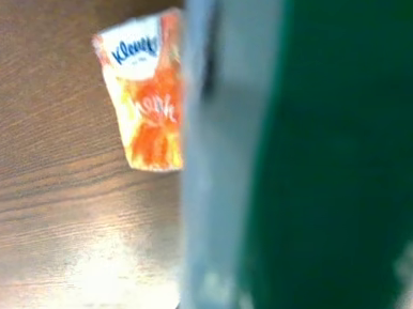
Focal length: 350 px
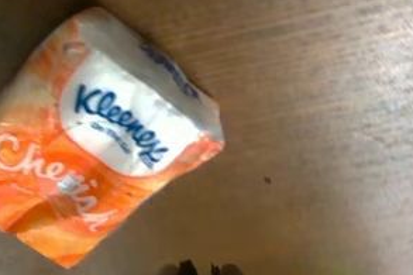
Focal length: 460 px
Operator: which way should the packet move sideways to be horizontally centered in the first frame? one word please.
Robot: right
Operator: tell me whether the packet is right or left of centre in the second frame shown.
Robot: left
